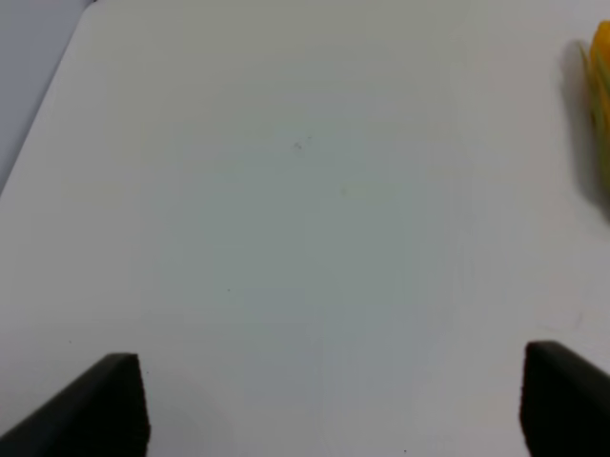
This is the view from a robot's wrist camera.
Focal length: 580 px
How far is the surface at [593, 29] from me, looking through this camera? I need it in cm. Around 52.6 centimetres
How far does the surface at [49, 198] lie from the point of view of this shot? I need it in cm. Around 44.1 centimetres
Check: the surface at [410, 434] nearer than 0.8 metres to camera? Yes
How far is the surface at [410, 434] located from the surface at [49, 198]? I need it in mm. Around 309 millimetres
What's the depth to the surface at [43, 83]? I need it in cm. Around 52.3 centimetres
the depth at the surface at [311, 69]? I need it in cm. Around 51.3 centimetres
